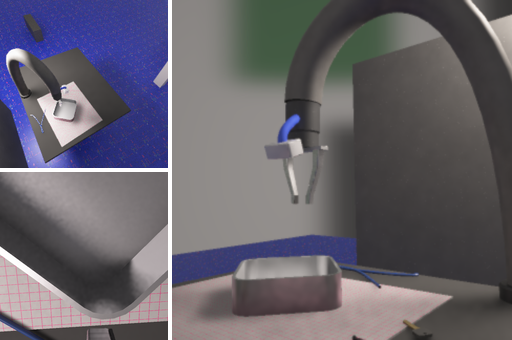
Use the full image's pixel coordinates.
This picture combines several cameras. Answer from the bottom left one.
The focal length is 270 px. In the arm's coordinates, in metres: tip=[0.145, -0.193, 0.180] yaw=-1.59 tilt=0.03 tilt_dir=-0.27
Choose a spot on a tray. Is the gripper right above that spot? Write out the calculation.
Tray: pixel (85, 201)
Spot straight below the gripper: (90, 217)
Offset right in the image ≈ -0.005 m
Offset up in the image ≈ 0.013 m
Image right, in the arm's axes = (cos(yaw), sin(yaw)) = (cos(-1.59), sin(-1.59)) = (-0.019, -1.000)
Image up, in the arm's axes = (-sin(yaw), cos(yaw)) = (1.000, -0.019)
Move = offset right * image right + offset up * image up = -0.005 * (-0.019, -1.000) + 0.013 * (1.000, -0.019) = (0.013, 0.005) m
Goal = tip + move = (0.145, -0.193) + (0.013, 0.005) = (0.158, -0.188) m
Distance to move = sqrt(0.013^2 + 0.005^2) = 0.014 m
Lined up (within 0.02 m)? 0.014 < 0.02, so yes
